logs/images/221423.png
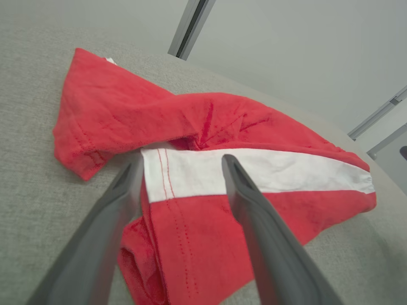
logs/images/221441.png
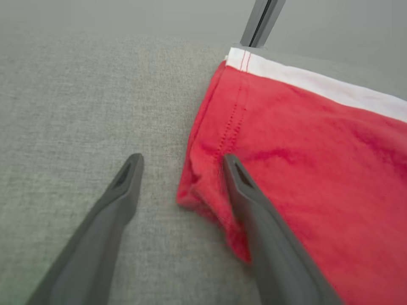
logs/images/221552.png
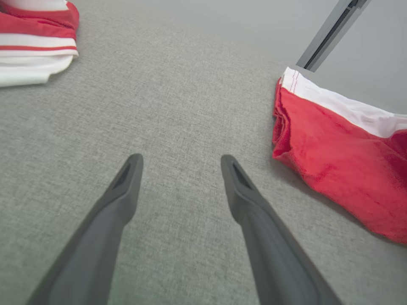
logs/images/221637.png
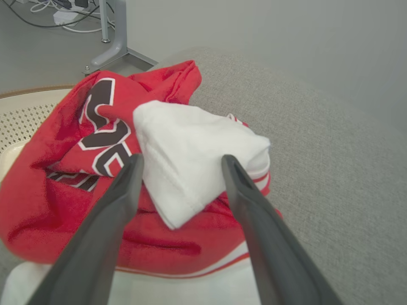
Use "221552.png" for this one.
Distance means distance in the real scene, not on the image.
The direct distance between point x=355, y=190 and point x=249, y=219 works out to 131mm.
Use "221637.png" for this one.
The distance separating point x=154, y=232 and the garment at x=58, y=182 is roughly 77mm.
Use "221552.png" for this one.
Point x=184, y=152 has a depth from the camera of 156mm.
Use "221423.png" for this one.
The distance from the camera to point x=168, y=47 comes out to 636mm.
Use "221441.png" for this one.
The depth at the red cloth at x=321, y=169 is 115mm.
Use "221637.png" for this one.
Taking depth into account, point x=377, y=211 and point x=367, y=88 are 471mm apart.
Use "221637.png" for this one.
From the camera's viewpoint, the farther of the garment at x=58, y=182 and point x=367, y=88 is point x=367, y=88.
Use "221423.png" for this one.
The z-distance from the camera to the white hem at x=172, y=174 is 139mm.
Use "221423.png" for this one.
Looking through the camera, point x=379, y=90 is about 959mm away.
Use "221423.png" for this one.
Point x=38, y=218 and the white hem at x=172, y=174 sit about 79mm from each other.
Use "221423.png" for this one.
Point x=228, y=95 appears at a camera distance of 182mm.
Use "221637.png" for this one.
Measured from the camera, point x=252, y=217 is 76mm away.
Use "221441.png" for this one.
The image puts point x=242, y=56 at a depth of 172mm.
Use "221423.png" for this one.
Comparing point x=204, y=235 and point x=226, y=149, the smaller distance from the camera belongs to point x=204, y=235.
